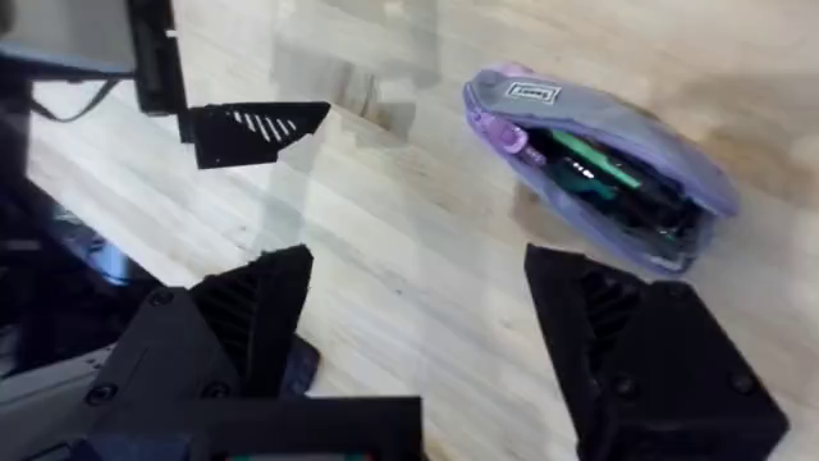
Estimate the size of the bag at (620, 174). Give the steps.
Actual size ~ 22.4 cm
Opposite edges: (489, 66), (705, 244)
Size in pixels = sqrt((705 - 489)**2 + (244 - 66)**2) = 280 px
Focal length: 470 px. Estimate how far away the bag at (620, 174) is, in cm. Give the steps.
Distance = focal length * actual size / size in pixels = 470 * 22.4 / 280 = 37.6 cm
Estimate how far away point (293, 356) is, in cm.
58.9
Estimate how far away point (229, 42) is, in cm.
55.9
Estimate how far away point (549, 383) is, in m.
0.46
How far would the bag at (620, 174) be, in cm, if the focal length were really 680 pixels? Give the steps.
Distance = focal length * actual size / size in pixels = 680 * 22.4 / 280 = 54.4 cm
